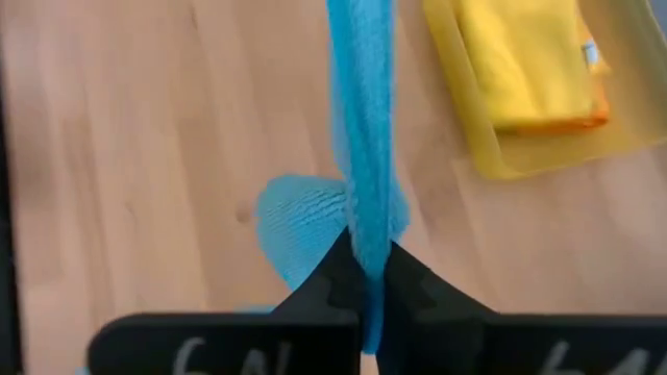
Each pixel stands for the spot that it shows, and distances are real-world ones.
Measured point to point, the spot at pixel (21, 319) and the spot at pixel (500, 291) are 48.7 cm apart.
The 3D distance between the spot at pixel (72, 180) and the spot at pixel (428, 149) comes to 38.8 cm.
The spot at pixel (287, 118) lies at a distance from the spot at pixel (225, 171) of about 8.8 cm.
